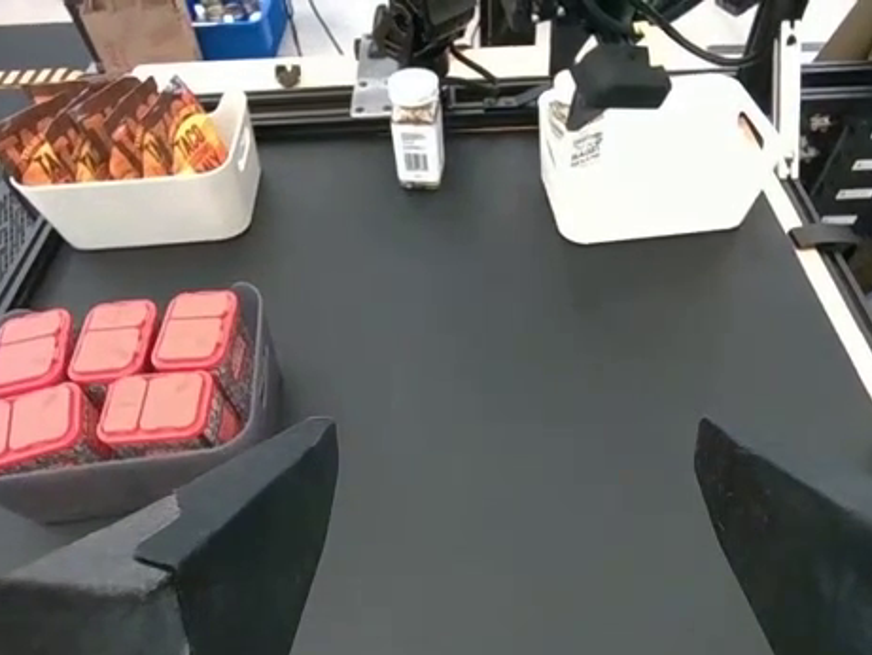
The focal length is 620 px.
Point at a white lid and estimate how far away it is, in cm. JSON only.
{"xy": [417, 82], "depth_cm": 55.4}
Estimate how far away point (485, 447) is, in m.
0.449
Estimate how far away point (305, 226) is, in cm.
60.6
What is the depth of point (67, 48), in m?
2.723
